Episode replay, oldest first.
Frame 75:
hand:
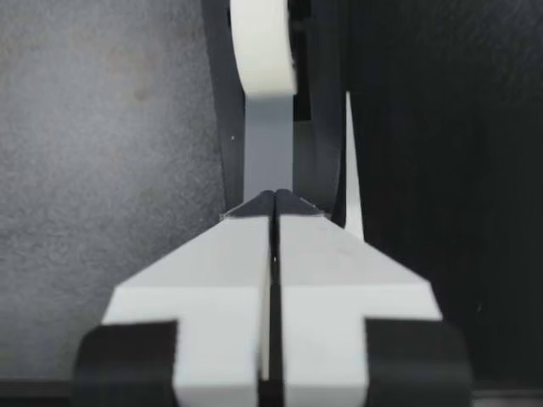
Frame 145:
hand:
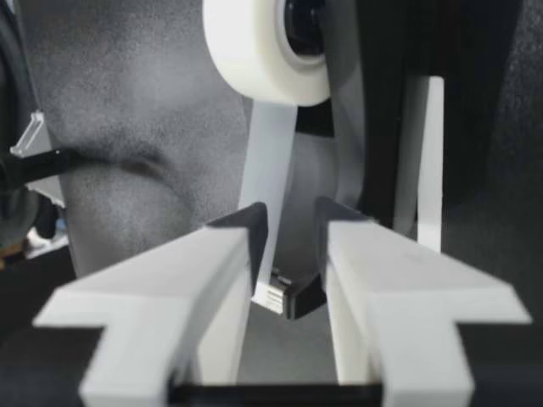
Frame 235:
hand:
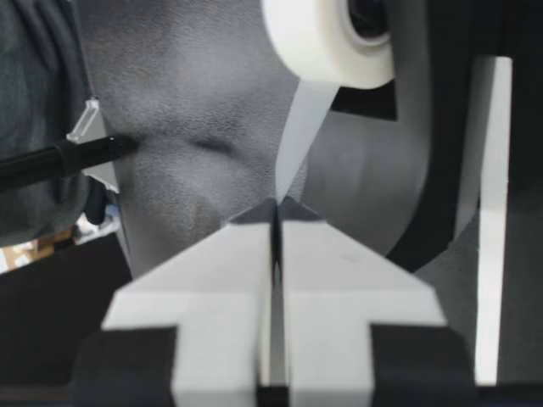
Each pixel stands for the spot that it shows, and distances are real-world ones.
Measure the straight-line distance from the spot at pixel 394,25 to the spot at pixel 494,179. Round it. roughly 7 centimetres
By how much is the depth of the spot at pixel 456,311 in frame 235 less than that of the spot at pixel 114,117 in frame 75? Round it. 5 centimetres
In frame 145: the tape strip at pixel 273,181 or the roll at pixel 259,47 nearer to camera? the roll
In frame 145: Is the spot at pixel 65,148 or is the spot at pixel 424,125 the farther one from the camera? the spot at pixel 65,148
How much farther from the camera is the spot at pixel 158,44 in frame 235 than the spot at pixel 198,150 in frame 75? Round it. 5 centimetres
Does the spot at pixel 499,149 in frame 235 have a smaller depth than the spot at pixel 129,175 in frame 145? yes
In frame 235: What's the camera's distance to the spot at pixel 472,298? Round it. roughly 21 centimetres
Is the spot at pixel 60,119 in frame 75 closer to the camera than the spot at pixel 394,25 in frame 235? no
